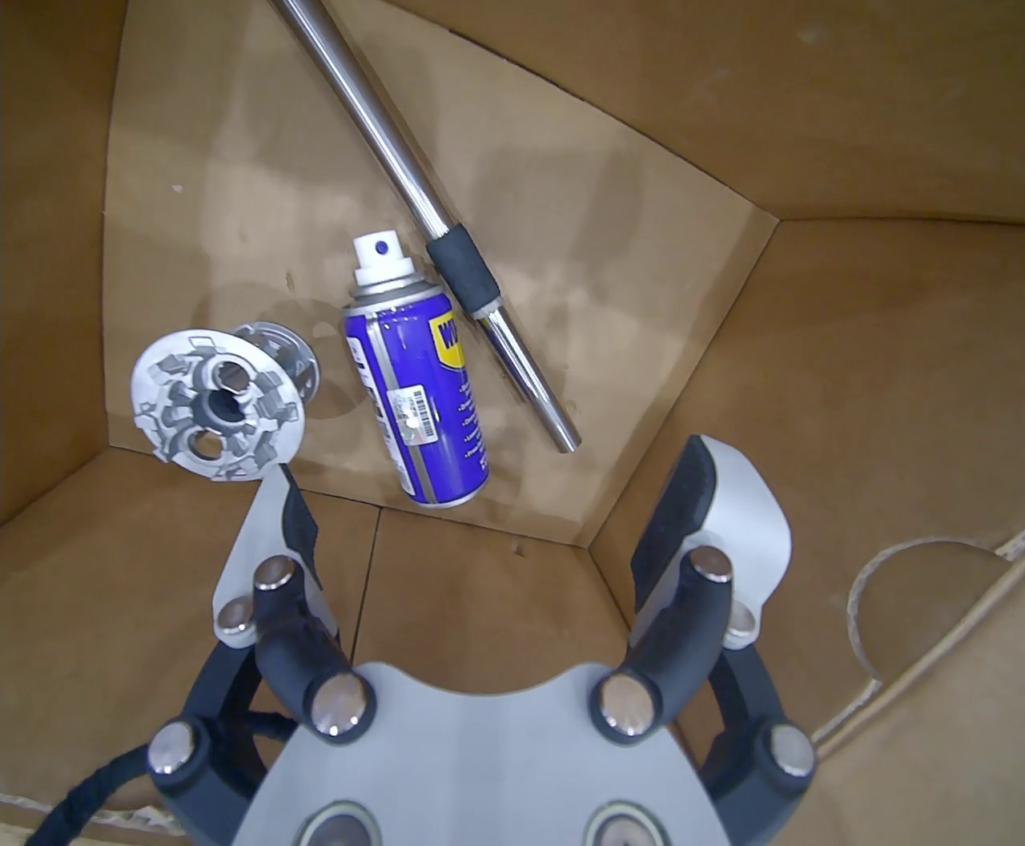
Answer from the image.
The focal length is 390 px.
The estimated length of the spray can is 0.122 meters.
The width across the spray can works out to 0.043 meters.
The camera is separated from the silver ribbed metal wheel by 0.137 meters.
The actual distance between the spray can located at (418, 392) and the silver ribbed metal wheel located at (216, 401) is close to 0.073 meters.
